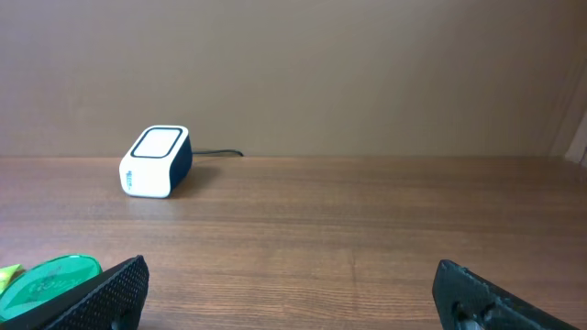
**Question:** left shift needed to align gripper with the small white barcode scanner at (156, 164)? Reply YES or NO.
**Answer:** YES

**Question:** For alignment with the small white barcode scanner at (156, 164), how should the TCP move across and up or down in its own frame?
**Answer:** left 21.9cm, then down 12.8cm

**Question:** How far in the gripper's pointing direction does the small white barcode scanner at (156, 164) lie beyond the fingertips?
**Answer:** 36.1cm

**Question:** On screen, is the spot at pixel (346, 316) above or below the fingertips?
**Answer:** below

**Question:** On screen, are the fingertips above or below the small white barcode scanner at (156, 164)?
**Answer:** below

